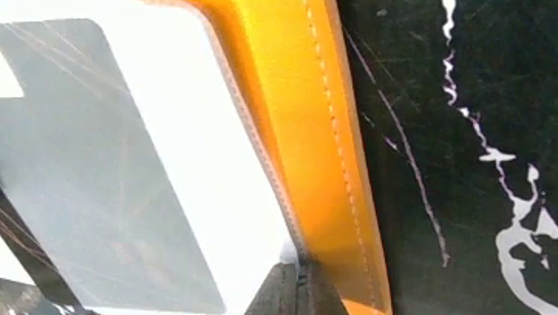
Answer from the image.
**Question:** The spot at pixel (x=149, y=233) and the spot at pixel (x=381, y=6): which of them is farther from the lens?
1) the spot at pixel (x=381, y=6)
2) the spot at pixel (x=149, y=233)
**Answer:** 2

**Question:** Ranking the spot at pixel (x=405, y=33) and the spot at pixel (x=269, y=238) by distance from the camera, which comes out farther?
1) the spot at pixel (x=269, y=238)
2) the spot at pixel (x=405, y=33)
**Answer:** 1

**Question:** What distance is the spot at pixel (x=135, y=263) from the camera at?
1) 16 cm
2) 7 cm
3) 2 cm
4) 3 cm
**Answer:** 1

